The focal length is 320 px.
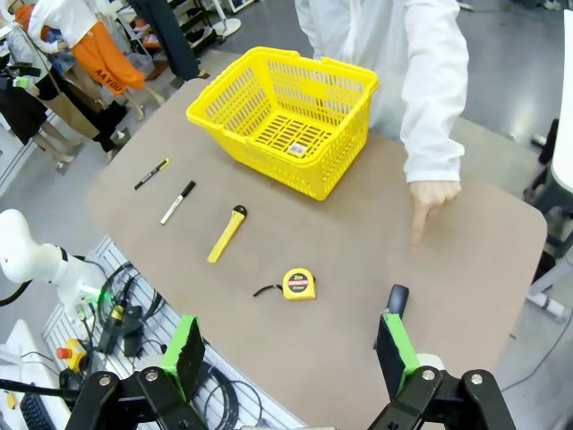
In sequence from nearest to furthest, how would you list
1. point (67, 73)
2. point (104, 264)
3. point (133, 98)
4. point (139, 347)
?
point (139, 347), point (104, 264), point (67, 73), point (133, 98)

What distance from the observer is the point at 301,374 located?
54.0 centimetres

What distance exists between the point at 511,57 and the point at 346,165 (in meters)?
2.398

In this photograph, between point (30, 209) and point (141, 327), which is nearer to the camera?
point (141, 327)

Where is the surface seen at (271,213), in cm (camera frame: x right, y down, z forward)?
(-3.2, -1.9, 71.3)

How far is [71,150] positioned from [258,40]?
7.168 ft

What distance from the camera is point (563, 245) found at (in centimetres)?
115.3

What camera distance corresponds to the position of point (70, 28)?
1623 millimetres

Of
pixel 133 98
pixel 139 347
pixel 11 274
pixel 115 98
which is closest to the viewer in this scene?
pixel 11 274

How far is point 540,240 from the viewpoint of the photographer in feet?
1.692

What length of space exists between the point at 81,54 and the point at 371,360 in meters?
2.521

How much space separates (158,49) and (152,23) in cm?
113.7

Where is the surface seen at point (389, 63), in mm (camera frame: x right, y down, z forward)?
(242, -372, 676)

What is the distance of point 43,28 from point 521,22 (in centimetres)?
403.1

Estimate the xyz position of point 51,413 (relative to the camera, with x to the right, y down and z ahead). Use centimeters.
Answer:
(-73.6, 59.8, 69.7)

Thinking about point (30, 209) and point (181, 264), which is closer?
point (181, 264)

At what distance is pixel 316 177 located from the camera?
584 mm

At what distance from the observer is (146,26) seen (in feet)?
9.076

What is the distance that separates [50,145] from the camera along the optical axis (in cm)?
252.5

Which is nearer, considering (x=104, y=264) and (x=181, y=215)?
(x=181, y=215)

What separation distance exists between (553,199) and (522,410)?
3.121 ft

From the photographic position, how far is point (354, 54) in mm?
690

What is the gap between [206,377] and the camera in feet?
2.327
